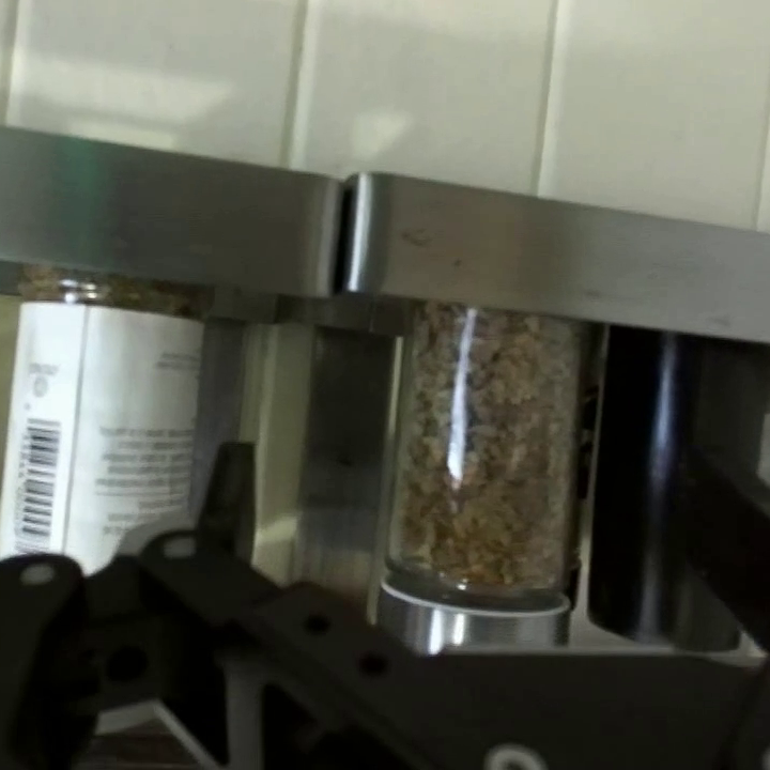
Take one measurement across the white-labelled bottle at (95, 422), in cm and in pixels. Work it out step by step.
Real size ≈ 3.9 cm
Edges: (9, 415), (194, 431)
Size in pixels = √((194 − 9)² + (431 − 415)²) = 186 px
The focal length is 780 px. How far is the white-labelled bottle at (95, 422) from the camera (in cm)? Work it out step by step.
Distance = focal length × real size / size in pixels = 780 × 3.9 / 186 = 16.4 cm
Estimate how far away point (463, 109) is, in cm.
25.0
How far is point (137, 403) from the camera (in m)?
0.162
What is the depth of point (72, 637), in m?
0.103
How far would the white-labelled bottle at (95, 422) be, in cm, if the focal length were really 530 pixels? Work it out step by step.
Distance = focal length × real size / size in pixels = 530 × 3.9 / 186 = 11.1 cm
